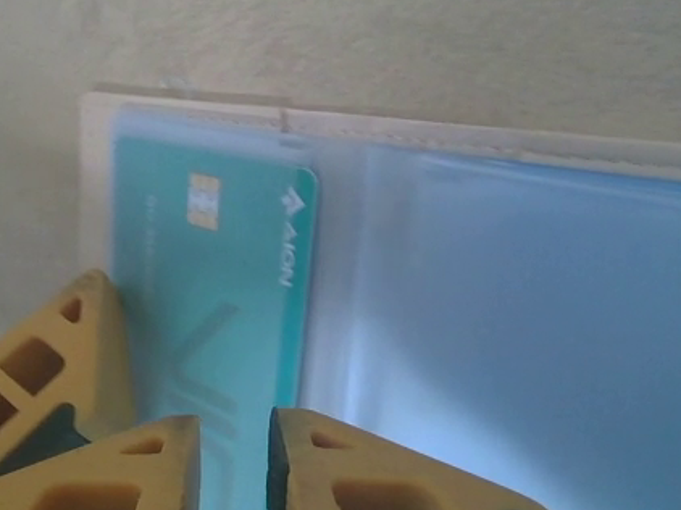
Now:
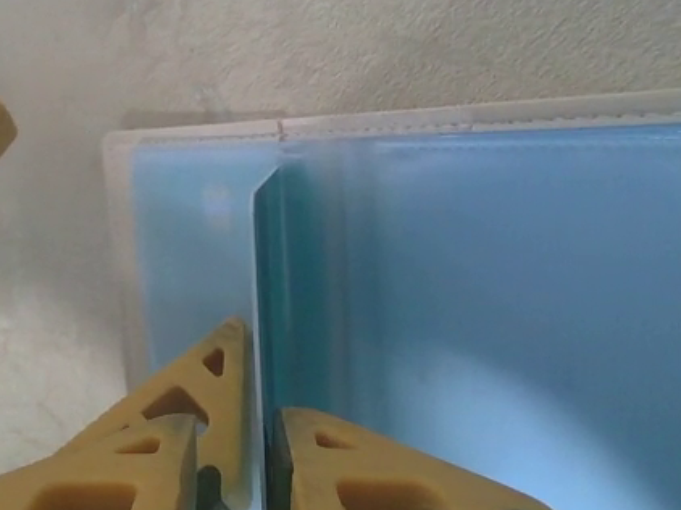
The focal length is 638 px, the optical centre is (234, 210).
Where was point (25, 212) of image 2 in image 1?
out of view
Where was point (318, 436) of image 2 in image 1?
on the gripper
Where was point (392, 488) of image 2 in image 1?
on the gripper
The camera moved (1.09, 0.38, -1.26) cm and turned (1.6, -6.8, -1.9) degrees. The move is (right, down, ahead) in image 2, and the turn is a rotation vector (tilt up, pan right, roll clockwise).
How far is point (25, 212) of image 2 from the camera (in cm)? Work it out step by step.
In image 1: out of view, so can't triangulate
Estimated depth: about 23.1 cm
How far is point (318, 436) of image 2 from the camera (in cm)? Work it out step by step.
In image 1: it moves with the camera, so can't triangulate
Estimated depth: about 8.2 cm
